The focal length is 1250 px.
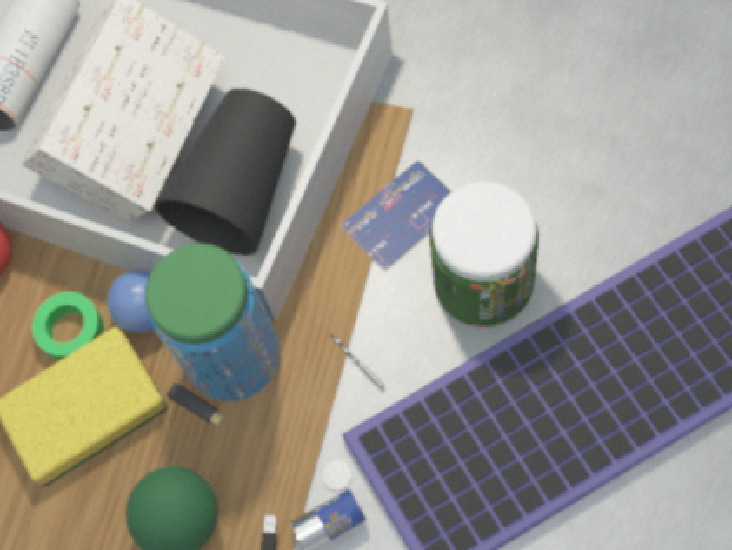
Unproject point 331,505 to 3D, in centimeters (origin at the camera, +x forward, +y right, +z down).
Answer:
(90.4, -2.5, 16.7)

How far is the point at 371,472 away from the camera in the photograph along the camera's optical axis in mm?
923

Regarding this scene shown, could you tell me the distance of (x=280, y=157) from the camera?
977 millimetres

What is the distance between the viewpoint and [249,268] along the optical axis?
100.1cm

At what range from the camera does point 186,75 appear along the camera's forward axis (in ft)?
3.279

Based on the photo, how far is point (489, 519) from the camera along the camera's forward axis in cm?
90.0

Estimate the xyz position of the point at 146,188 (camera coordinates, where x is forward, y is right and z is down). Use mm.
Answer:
(972, -172, -68)

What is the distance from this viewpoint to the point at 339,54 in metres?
1.067

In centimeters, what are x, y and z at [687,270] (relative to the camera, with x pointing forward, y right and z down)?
(96.1, 24.5, -0.3)

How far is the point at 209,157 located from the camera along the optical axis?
3.110 feet

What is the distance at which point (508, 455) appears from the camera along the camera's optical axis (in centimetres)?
91.6

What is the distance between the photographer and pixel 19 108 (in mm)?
1043
